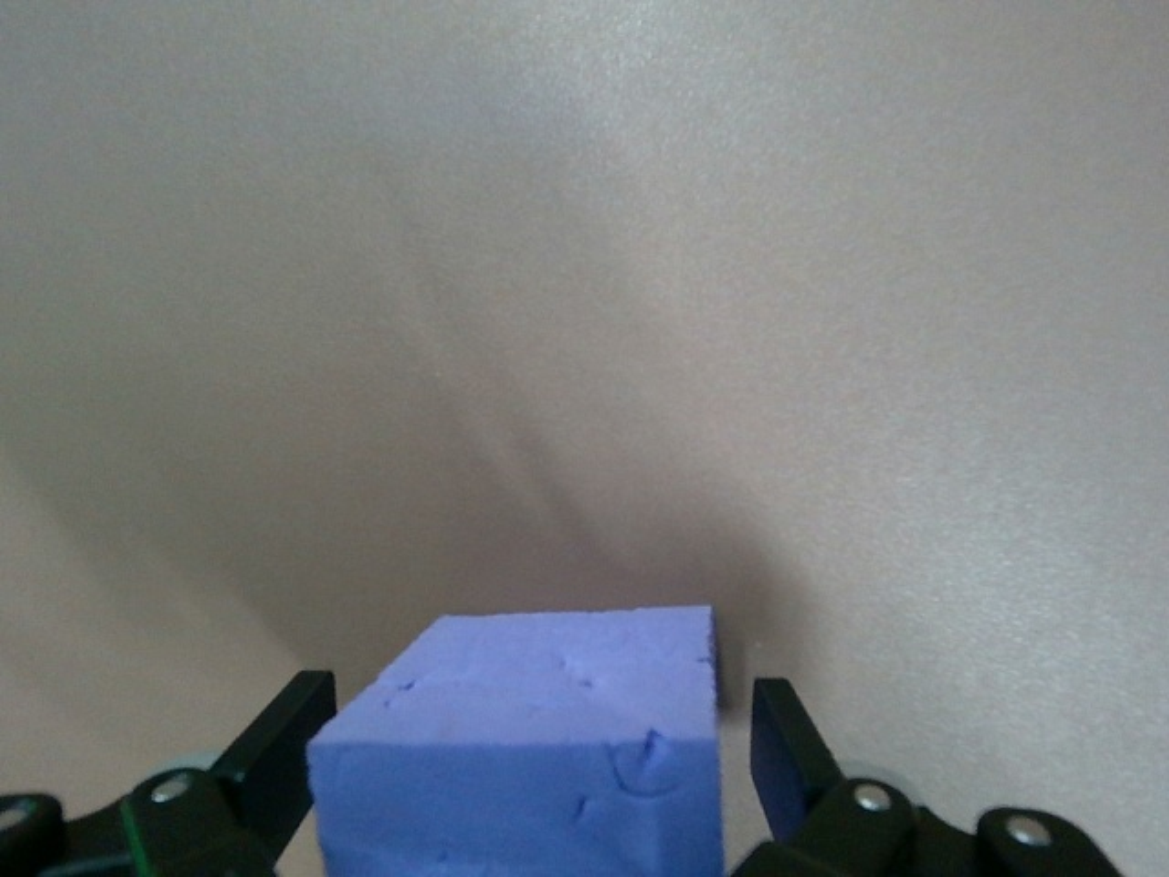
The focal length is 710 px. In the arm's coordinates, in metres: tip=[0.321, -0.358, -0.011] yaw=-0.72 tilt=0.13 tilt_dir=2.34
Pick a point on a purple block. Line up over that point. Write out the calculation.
Purple block: at (541, 744)
Going straight down, the gripper lands at: (545, 714)
Offset right in the image ~ 0.012 m
Offset up in the image ~ 0.024 m (measured in the arm's xy plane; from this camera angle, the point appears below the landing spot)
Image right, in the arm's axes = (cos(yaw), sin(yaw)) = (cos(-0.72), sin(-0.72)) = (0.752, -0.659)
Image up, in the arm's axes = (-sin(yaw), cos(yaw)) = (0.659, 0.752)
Move = offset right * image right + offset up * image up = 0.012 * (0.752, -0.659) + 0.024 * (0.659, 0.752) = (0.025, 0.010) m
Target = tip + move = (0.321, -0.358) + (0.025, 0.010) = (0.346, -0.348) m
Length of the move = sqrt(0.025**2 + 0.010**2) = 0.027 m
Lined up already (within 0.02 m)? 0.027 >= 0.02, so no
